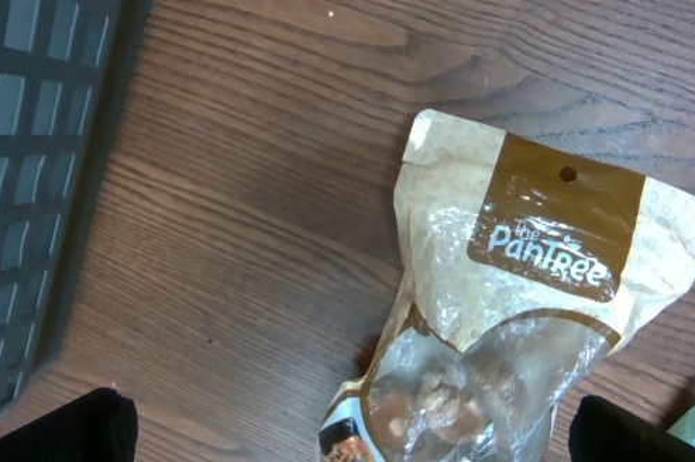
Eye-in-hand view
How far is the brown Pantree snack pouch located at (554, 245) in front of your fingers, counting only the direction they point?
12.1 centimetres.
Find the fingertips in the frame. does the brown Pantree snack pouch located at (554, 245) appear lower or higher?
Higher.
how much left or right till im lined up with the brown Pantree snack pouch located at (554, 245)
Right 9.6 centimetres.
